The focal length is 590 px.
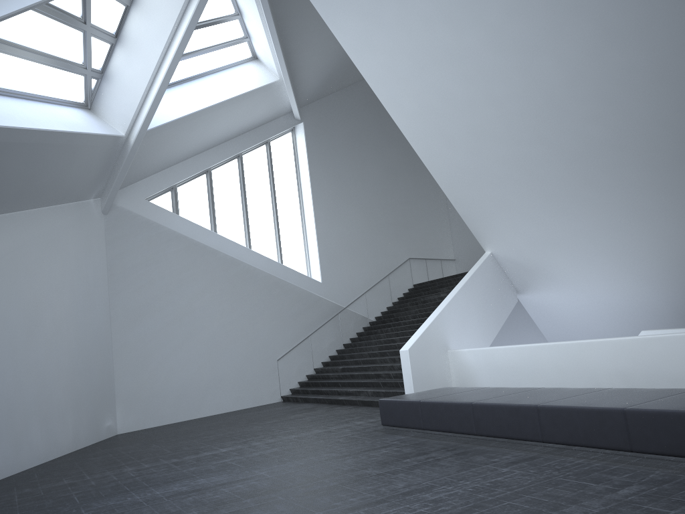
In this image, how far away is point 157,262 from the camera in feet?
53.3

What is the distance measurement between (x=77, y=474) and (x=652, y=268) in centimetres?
1242

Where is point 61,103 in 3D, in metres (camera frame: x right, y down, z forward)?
(-5.95, -3.25, 12.55)

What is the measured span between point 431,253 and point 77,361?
1607cm

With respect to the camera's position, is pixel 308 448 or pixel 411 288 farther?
pixel 411 288

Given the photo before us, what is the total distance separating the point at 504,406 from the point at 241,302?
11.7 metres

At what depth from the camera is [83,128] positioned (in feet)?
39.8

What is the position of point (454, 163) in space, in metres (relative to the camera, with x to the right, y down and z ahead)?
(2.77, -2.30, 14.65)

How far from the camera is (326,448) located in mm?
9181

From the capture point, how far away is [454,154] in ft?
47.0

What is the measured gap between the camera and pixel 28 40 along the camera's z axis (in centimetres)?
1030

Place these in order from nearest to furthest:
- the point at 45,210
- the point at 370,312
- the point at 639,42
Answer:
1. the point at 639,42
2. the point at 45,210
3. the point at 370,312

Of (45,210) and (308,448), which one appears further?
(45,210)

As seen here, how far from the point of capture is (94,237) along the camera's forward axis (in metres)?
14.7

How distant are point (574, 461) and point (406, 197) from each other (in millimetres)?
19233

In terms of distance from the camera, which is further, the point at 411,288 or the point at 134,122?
the point at 411,288

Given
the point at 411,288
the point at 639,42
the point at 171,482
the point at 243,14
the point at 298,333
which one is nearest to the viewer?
the point at 171,482

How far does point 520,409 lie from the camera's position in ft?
23.9

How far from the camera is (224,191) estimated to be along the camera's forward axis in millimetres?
19091

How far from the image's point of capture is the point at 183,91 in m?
16.1

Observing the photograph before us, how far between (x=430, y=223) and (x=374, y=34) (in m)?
14.6

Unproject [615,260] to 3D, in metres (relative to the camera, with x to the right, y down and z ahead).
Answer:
(6.49, 0.07, 14.12)

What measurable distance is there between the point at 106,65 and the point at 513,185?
967cm
